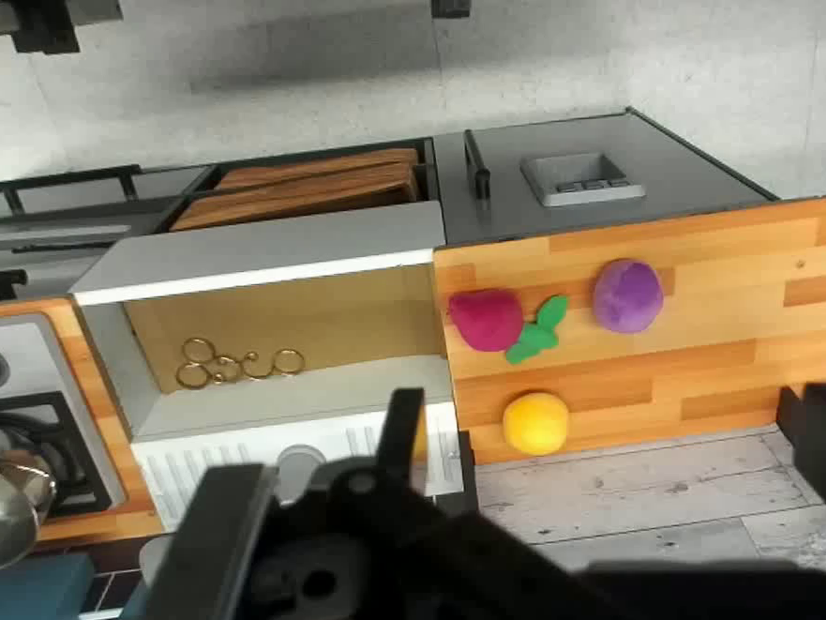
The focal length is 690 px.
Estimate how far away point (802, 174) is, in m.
1.239
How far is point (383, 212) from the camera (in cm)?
76.4
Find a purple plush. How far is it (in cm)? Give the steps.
Position in the image: (626, 298)
Edges: (628, 259), (628, 332)
Size in the image = 332 - 259 = 73 px
True size ≈ 6.8 cm
Distance = focal length * true size / size in the image = 690 * 6.8 / 73 = 64.3 cm
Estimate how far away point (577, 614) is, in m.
0.078
